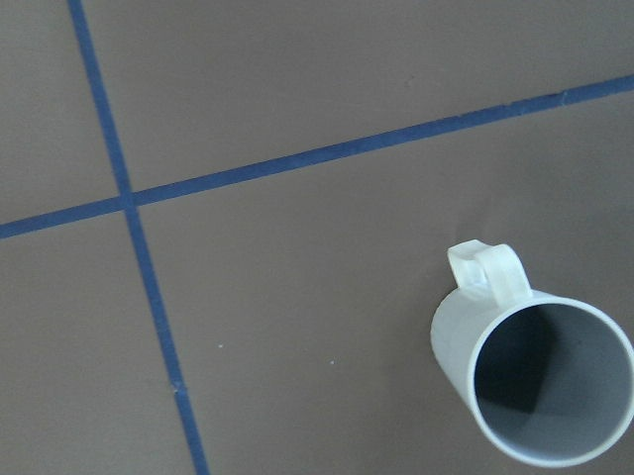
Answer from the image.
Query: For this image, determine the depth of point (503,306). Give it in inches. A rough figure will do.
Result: About 9 in.
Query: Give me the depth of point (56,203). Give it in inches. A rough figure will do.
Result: 13 in, roughly.
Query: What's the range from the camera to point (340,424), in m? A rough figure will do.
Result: I'd say 0.32 m.
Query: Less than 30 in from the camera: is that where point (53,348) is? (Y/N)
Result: Y.
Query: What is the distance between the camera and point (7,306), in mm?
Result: That's 327 mm.
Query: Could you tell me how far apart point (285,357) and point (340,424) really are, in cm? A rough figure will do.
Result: Straight line: 6 cm.
